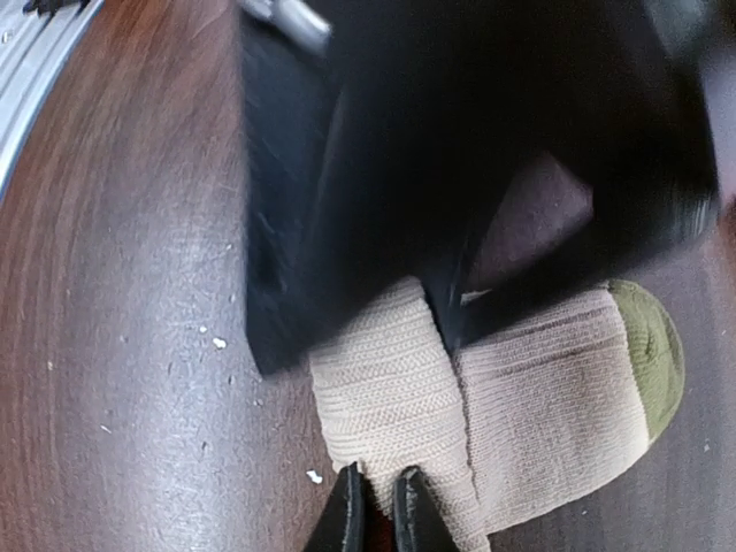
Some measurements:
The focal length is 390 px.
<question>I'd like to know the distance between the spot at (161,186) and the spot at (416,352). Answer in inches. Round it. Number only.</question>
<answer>4</answer>
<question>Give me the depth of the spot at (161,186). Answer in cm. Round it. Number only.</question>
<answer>13</answer>
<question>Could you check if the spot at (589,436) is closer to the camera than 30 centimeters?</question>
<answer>Yes.</answer>
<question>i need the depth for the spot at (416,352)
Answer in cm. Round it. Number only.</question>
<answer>9</answer>
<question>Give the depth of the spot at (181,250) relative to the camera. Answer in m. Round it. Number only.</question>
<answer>0.12</answer>
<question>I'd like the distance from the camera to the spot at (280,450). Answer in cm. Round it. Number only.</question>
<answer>11</answer>
